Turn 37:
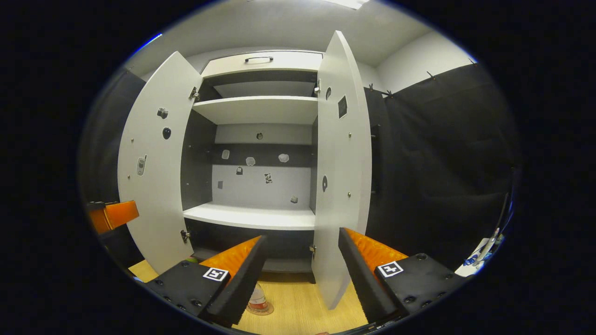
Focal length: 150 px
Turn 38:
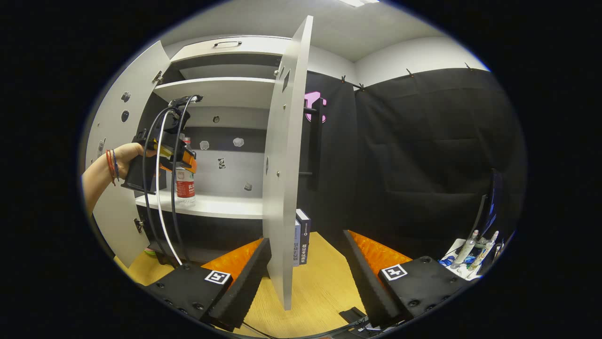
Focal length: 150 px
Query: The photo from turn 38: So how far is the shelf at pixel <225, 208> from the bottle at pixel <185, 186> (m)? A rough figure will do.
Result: around 0.16 metres
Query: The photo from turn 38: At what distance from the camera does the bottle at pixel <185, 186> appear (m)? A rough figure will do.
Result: around 0.38 metres
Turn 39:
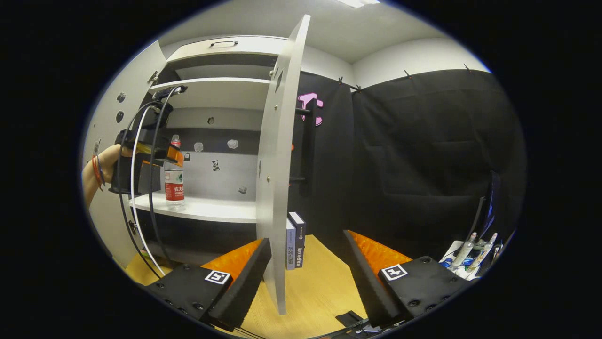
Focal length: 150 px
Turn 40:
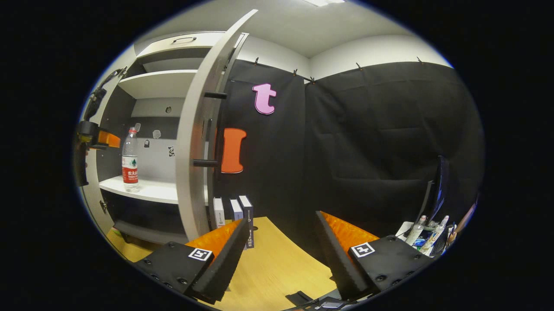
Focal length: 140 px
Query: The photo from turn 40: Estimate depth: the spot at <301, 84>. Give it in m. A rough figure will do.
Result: around 1.13 metres
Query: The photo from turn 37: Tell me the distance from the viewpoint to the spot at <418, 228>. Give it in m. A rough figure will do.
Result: around 0.74 metres
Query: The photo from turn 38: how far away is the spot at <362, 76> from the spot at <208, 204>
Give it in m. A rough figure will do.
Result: around 2.19 metres
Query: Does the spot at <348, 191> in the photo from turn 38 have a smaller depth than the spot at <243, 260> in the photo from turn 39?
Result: no
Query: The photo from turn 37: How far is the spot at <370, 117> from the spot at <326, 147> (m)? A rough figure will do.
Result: around 0.91 metres
